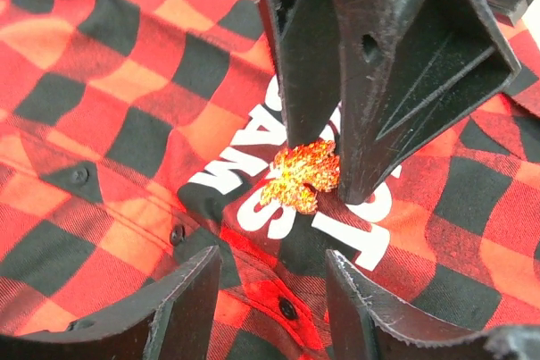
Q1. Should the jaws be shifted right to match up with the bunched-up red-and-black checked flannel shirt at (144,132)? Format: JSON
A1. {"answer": false}

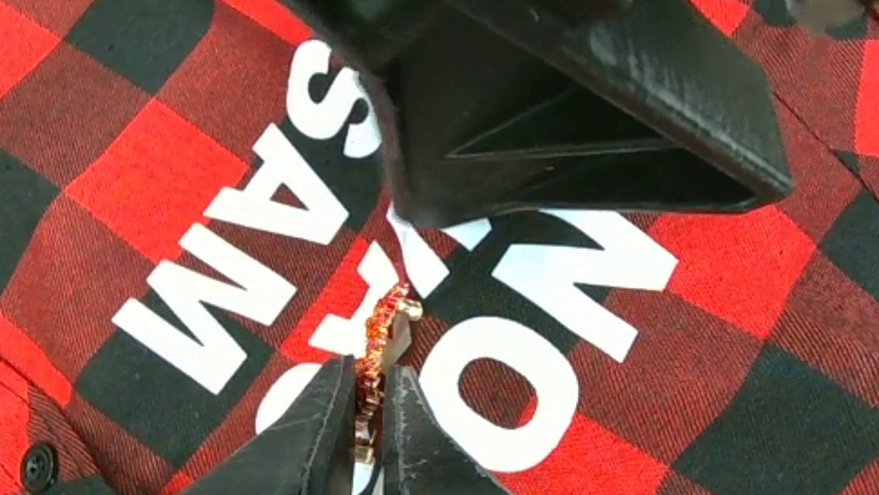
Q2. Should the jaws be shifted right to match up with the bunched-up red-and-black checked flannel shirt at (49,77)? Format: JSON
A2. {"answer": false}

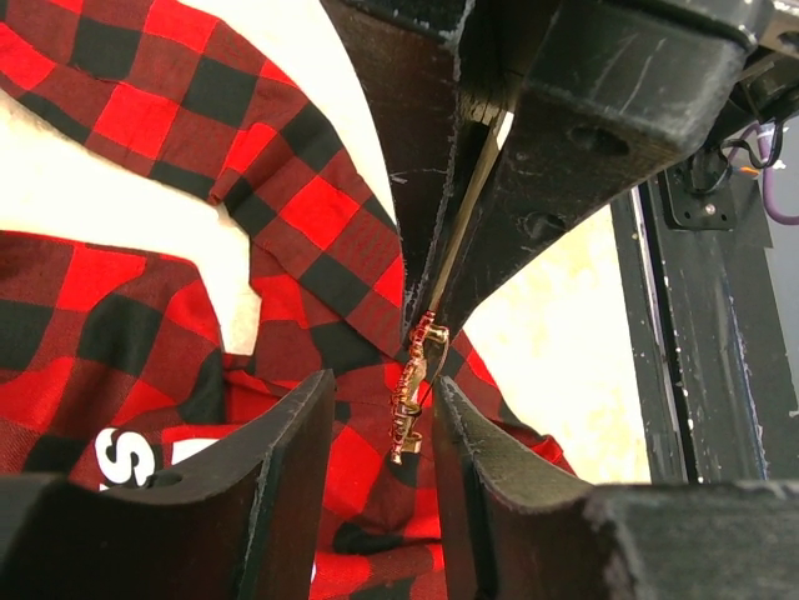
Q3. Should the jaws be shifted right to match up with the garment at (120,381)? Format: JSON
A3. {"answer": false}

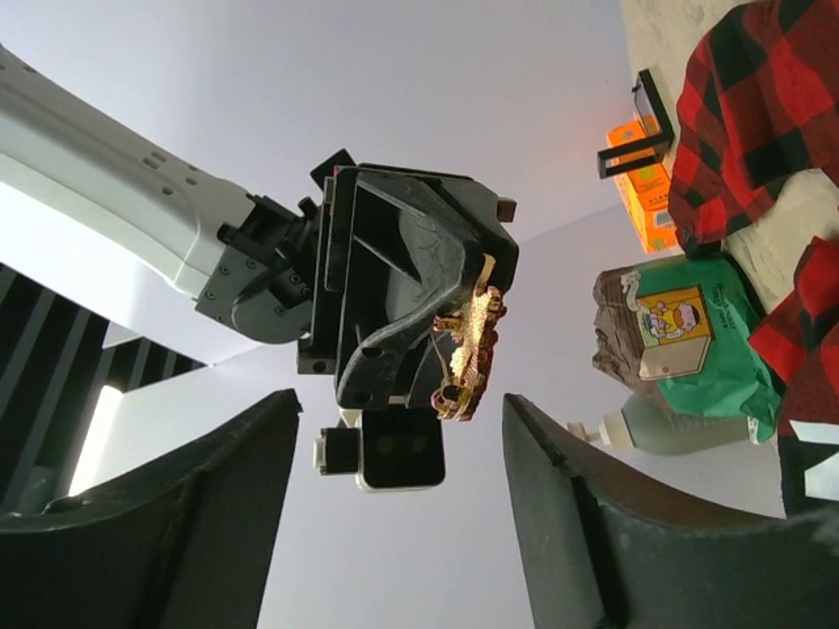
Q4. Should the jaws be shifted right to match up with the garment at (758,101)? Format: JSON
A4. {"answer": true}

